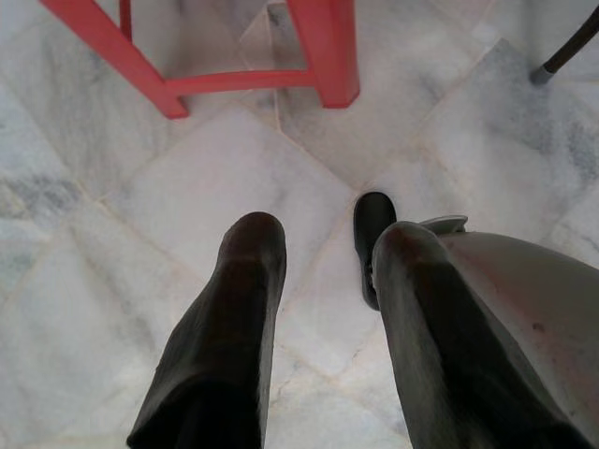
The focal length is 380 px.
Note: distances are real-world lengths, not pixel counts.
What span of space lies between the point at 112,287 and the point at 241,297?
2.366 ft

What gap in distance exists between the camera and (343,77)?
0.52 meters

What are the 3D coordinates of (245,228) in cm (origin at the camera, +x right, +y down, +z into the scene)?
(-1.3, 0.1, 9.1)

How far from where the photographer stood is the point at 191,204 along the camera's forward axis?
0.67 meters

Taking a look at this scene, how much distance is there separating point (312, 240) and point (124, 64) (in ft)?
1.24

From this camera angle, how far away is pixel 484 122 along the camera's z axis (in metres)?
0.62

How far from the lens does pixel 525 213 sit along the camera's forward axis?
62.9cm

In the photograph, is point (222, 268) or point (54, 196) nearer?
point (222, 268)

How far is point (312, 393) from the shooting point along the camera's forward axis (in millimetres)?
672

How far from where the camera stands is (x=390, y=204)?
0.63m

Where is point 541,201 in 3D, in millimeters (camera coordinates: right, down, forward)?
(397, -37, 626)

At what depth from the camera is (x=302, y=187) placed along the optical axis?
65.0 cm

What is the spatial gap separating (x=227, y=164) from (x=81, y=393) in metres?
0.52

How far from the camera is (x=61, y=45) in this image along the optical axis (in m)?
0.68

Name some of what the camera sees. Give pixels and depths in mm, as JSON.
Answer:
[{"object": "floor", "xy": [187, 187], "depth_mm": 669}]

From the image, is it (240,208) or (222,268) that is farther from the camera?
(240,208)

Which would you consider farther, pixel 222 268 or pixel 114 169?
pixel 114 169

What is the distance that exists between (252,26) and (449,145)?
385 millimetres
